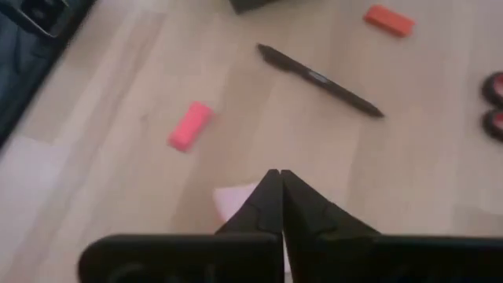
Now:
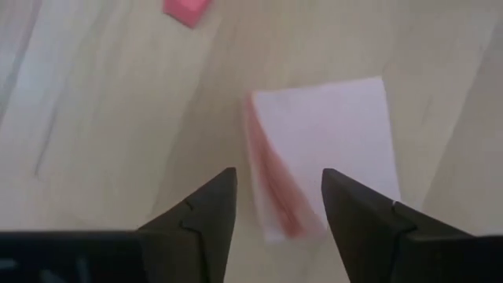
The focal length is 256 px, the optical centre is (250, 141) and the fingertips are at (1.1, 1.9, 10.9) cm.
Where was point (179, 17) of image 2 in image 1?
[178, 147]
